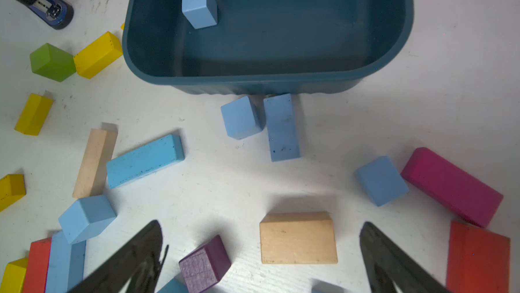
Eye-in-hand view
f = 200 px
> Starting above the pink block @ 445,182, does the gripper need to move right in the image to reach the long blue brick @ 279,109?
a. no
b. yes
a
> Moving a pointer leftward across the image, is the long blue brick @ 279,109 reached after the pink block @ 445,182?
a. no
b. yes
b
